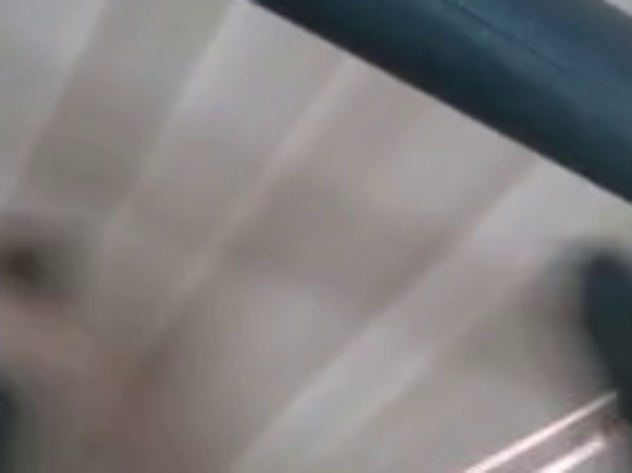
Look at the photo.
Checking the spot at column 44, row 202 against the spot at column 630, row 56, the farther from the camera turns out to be the spot at column 44, row 202.
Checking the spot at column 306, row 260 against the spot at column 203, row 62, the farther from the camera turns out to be the spot at column 306, row 260.
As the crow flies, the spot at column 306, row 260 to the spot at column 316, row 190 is 6.9 cm.
